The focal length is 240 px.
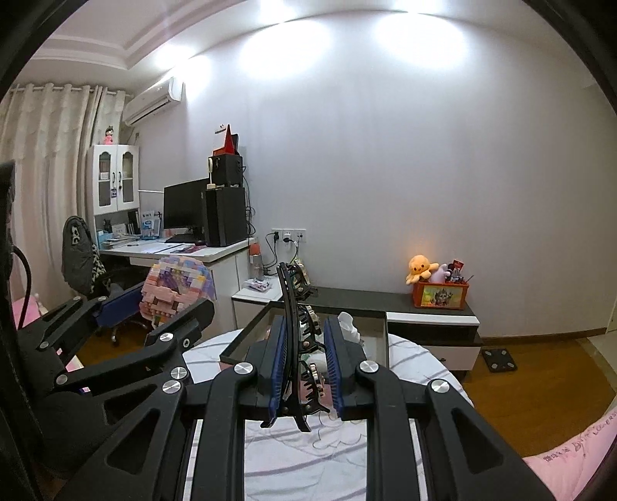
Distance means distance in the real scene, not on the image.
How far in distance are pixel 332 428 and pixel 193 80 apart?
97.22 inches

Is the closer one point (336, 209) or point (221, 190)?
point (221, 190)

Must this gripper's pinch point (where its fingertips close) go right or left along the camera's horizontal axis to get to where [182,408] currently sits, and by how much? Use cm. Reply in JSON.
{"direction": "left", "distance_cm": 3.9}

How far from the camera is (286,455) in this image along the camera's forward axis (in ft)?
0.757

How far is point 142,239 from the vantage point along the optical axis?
193.7cm

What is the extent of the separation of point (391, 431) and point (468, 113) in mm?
1742

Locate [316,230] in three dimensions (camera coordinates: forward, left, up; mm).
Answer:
(1526, -85, 217)

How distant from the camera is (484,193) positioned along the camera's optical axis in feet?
3.703

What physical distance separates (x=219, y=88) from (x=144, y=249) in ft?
4.617

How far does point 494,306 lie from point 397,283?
80.1 centimetres

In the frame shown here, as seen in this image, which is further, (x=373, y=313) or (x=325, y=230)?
(x=325, y=230)

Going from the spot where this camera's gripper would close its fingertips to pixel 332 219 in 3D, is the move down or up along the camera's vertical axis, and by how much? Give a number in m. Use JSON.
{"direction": "up", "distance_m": 0.314}

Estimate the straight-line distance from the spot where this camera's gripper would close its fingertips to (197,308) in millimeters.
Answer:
65

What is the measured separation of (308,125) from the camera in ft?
4.448

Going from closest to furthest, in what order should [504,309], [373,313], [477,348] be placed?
[373,313], [477,348], [504,309]

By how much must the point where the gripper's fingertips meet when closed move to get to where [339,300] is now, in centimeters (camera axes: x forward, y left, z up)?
(127.4, -21.4, -17.9)

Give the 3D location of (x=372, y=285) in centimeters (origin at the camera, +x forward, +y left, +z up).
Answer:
(151.4, -45.0, -14.0)

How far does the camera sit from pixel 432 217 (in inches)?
50.56

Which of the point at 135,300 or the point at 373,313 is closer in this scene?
the point at 135,300

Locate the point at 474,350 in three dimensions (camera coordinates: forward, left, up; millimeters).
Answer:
(1021, -960, -485)

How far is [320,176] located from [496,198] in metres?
1.182

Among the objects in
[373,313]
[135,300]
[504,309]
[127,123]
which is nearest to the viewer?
[135,300]

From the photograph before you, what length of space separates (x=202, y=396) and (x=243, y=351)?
0.394 meters

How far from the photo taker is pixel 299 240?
1.578m

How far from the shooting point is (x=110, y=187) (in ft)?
5.333

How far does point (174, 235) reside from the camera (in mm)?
1832

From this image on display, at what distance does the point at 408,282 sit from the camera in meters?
1.282
